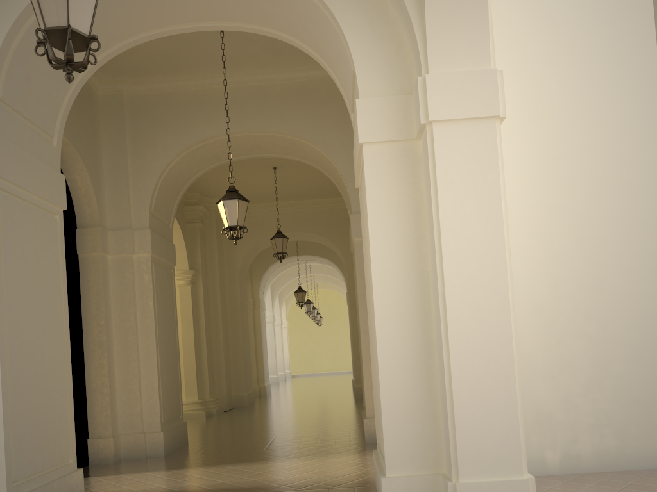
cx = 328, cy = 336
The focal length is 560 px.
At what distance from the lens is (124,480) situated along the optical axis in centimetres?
794

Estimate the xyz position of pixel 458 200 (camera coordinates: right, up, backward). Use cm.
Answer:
(113, 118, -490)

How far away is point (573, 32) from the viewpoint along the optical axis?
6716mm

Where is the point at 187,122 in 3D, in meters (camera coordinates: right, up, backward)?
(-2.51, 3.79, -9.97)

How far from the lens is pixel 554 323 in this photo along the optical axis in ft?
21.8

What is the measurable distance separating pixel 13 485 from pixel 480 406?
14.9ft

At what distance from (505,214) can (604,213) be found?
2462 millimetres

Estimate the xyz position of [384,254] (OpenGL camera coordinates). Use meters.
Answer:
(0.53, 0.76, -5.30)

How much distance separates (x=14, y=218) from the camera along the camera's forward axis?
19.0ft

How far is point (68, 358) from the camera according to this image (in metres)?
6.71

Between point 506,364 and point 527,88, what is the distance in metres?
3.81

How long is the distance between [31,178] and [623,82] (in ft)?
22.6

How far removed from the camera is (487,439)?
4.84 metres

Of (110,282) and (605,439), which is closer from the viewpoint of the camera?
(605,439)

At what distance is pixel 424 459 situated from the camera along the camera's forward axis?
17.2 feet

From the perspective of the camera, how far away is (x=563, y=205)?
21.9ft

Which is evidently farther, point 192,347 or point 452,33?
point 192,347

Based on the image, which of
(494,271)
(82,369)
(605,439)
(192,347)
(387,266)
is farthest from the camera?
(192,347)

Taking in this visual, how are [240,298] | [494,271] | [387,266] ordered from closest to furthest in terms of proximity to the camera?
[494,271] → [387,266] → [240,298]

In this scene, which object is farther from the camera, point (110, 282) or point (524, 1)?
point (110, 282)

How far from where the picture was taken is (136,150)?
9980 mm

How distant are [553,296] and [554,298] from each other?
0.02 meters

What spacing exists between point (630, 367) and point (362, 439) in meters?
4.88
